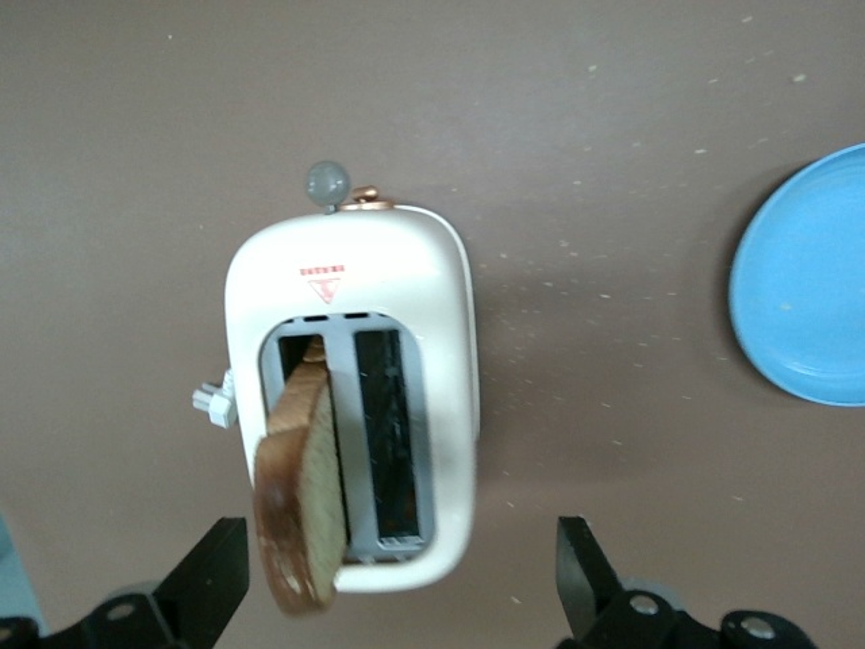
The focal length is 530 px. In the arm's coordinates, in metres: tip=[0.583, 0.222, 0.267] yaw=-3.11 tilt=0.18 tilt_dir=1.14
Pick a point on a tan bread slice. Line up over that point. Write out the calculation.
Tan bread slice: pixel (299, 490)
Spot straight below the gripper: (434, 393)
Offset right in the image ≈ -0.053 m
Offset up in the image ≈ -0.019 m
Image right, in the arm's axes = (cos(yaw), sin(yaw)) = (cos(-3.11), sin(-3.11)) = (-1.000, -0.032)
Image up, in the arm's axes = (-sin(yaw), cos(yaw)) = (0.032, -1.000)
Move = offset right × image right + offset up × image up = -0.053 × (-1.000, -0.032) + (-0.019) × (0.032, -1.000) = (0.052, 0.021) m
Target = tip + move = (0.583, 0.222) + (0.052, 0.021) = (0.635, 0.243) m
Distance to move = √(0.052² + 0.021²) = 0.056 m
Lined up before the move (within 0.02 m)? 0.056 ≥ 0.02, so no
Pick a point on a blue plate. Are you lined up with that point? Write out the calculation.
Blue plate: pixel (798, 280)
Spot straight below the gripper: (434, 393)
Offset right in the image ≈ 0.271 m
Offset up in the image ≈ 0.033 m
Image right, in the arm's axes = (cos(yaw), sin(yaw)) = (cos(-3.11), sin(-3.11)) = (-1.000, -0.032)
Image up, in the arm's axes = (-sin(yaw), cos(yaw)) = (0.032, -1.000)
Move = offset right × image right + offset up × image up = 0.271 × (-1.000, -0.032) + 0.033 × (0.032, -1.000) = (-0.270, -0.042) m
Target = tip + move = (0.583, 0.222) + (-0.270, -0.042) = (0.313, 0.180) m
Distance to move = √((-0.270)² + (-0.042)²) = 0.273 m
Lined up (within 0.02 m)? 0.273 ≥ 0.02, so no
